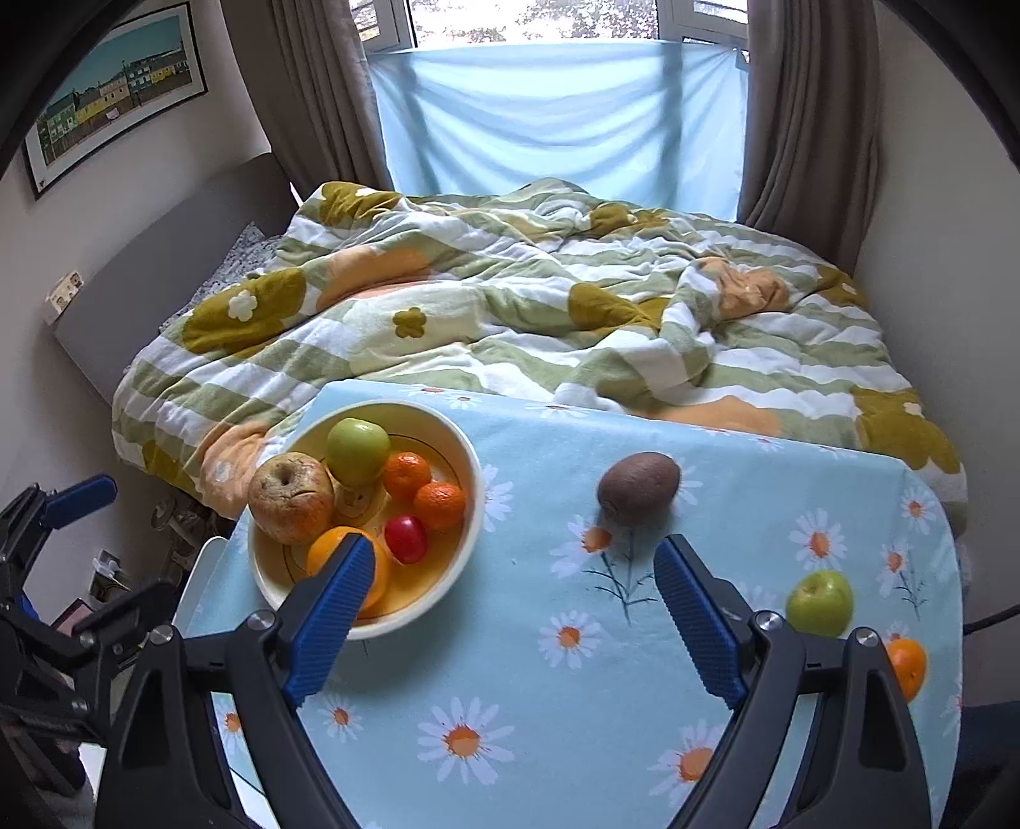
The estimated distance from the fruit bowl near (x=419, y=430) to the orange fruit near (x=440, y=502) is 8.7 centimetres.
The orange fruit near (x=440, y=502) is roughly 3.8 centimetres across.
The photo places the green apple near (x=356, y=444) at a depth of 28.4 centimetres.
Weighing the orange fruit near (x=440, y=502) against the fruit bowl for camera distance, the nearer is the orange fruit.
